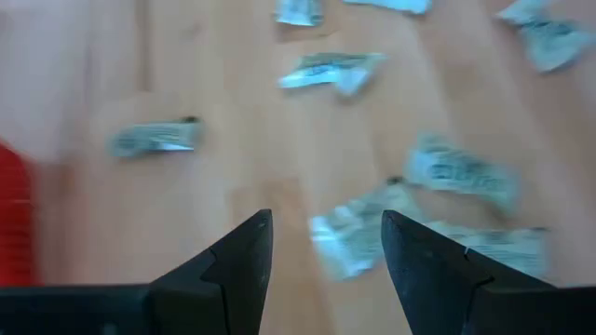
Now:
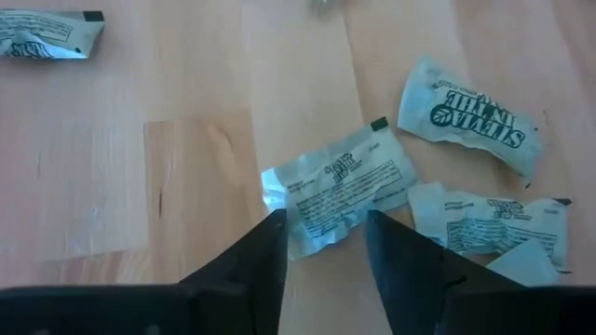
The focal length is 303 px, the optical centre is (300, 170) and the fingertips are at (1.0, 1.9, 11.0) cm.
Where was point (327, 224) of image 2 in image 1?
[360, 254]
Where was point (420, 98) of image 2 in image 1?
[421, 161]
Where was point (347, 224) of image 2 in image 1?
[376, 254]
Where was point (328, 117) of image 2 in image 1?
[356, 178]
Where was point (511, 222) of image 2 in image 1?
[499, 247]
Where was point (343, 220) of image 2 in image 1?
[372, 251]
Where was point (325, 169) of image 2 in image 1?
[357, 215]
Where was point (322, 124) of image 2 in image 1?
[353, 182]
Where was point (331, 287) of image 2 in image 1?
[366, 301]
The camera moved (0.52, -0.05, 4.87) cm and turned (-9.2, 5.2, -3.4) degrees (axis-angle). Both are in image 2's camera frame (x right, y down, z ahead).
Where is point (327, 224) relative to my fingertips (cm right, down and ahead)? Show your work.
Same point in image 1: (360, 254)
Lens distortion: small
Without the rotation = (360, 254) rotated by (9.2, -5.2, 3.4) degrees = (327, 205)
Shift in y = 205 − 224 = -19 px
Pixels from centre = 205 − 170 = 35 px
Depth = (focal length × move down − pixels from centre × move ahead) / shift = (303 × (-0.05) − 35 × 4.87) / (-19) = (-15.15 − 170.45) / (-19) = -185.6 / (-19) = 9.8 cm
Right of the camera = (x − centre x) × depth / focal length = (327 − 300) × 9.8 / 303 = 0.9 cm
Down from the camera = (y − centre y) × depth / focal length = (224 − 170) × 9.8 / 303 = 1.7 cm
Offset = (right, down, depth) − fingertips = (0.9, 1.7, 9.8) − (1.0, 1.9, 11.0) = (-0.1, -0.2, -1.2) cm
Between the fingers? yes
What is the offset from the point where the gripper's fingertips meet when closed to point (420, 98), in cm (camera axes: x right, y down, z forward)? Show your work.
Same point in image 1: (421, 161)
Lens distortion: small
Without the rotation = (421, 161) rotated by (9.2, -5.2, 3.4) degrees = (393, 119)
Shift in x = 393 − 420 = -27 px
Pixels from centre = 393 − 300 = 93 px
Depth = (focal length × move right − pixels from centre × move ahead) / shift = (303 × 0.52 − 93 × 4.87) / (-27) = (157.56 − 452.91) / (-27) = -295.35 / (-27) = 10.9 cm
Right of the camera = (x − centre x) × depth / focal length = (420 − 300) × 10.9 / 303 = 4.3 cm
Down from the camera = (y − centre y) × depth / focal length = (98 − 170) × 10.9 / 303 = -2.6 cm
Offset = (right, down, depth) − fingertips = (4.3, -2.6, 10.9) − (1.0, 1.9, 11.0) = (3.3, -4.5, -0.1) cm
Between the fingers? no
